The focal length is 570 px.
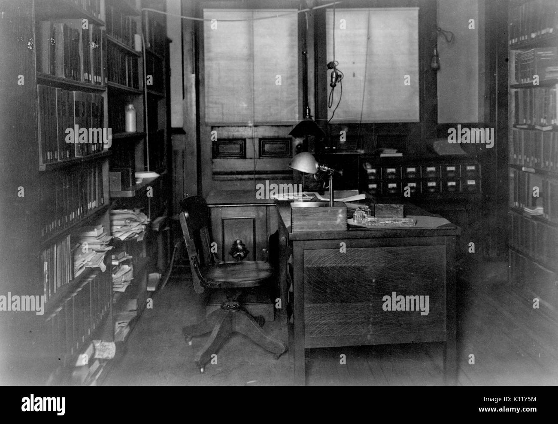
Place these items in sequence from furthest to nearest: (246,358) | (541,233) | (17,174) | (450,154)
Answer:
1. (450,154)
2. (541,233)
3. (246,358)
4. (17,174)

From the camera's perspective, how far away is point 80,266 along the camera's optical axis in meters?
2.77

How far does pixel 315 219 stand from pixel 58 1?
1446 mm

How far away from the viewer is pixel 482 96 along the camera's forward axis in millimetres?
5156

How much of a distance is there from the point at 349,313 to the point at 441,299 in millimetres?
450

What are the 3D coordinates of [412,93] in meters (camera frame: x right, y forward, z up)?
(1.23, 5.23, 1.09)

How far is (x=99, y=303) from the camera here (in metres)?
3.04

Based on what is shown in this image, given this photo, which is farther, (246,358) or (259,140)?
(259,140)

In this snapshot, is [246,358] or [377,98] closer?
[246,358]

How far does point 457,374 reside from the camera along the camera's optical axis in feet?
8.98

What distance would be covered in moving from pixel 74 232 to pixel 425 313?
178cm

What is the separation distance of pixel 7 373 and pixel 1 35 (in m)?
1.16

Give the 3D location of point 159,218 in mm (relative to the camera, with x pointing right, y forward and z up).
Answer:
(-984, 4699, -57)

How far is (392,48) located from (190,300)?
9.47 ft

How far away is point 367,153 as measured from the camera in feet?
16.3

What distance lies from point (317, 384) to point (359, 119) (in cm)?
299

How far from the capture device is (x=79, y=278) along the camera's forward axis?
2.72 m

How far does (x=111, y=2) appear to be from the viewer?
3500mm

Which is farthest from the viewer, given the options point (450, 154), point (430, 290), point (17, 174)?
point (450, 154)

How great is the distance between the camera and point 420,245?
2.67 m

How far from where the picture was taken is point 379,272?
2670mm

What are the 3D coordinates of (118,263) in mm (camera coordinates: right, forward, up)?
(-991, 3516, -321)

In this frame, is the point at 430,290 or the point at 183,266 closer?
the point at 430,290
